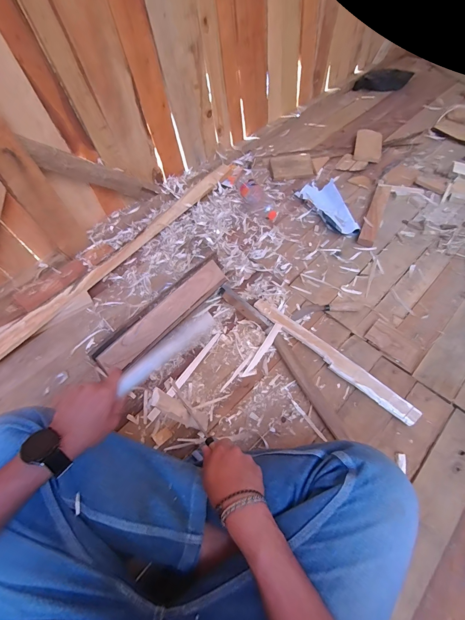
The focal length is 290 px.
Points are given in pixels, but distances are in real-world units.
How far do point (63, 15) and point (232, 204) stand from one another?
595 mm

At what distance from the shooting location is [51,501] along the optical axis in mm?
407

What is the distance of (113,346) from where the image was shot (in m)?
0.69

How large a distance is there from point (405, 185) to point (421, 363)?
2.171 ft

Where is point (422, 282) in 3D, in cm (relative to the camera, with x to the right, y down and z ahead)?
(53.1, -7.6, 82.0)

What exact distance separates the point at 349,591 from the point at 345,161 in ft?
3.90

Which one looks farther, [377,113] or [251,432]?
[377,113]

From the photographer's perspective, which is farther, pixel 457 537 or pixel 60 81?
pixel 60 81

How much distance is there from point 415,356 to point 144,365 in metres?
0.64

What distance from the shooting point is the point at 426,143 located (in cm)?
116.8

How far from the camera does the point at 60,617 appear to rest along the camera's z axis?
1.177ft

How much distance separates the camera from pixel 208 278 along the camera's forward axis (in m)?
0.79

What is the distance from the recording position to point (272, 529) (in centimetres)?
35.6

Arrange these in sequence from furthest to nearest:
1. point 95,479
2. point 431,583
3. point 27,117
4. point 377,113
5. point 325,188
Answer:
point 377,113 > point 325,188 > point 27,117 > point 431,583 > point 95,479

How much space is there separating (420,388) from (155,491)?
601 millimetres

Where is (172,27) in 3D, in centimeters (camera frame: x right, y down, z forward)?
(-15.9, -75.2, 77.8)

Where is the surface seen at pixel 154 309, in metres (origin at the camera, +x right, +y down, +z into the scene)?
(-0.194, -0.002, 0.734)

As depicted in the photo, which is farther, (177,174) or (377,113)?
(377,113)

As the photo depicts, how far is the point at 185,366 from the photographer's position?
72.0cm

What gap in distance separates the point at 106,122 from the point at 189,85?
0.30 m

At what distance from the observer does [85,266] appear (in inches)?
33.01

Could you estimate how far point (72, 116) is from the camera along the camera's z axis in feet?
2.41

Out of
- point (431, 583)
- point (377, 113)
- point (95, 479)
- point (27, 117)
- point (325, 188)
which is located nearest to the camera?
point (95, 479)
